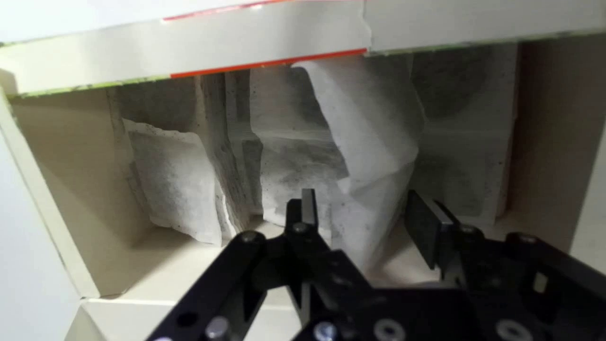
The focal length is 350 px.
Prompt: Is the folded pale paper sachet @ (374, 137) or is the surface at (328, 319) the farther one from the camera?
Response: The folded pale paper sachet @ (374, 137) is more distant.

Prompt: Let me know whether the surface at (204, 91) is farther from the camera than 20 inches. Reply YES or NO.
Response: NO

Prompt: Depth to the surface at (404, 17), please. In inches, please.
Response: Maybe 4.1 inches.

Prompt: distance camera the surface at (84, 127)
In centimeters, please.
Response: Its depth is about 17.6 centimeters.

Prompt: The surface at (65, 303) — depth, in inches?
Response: Depth: 14.1 inches.

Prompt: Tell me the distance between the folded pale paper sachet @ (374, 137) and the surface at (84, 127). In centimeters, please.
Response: 14.4 centimeters or so.

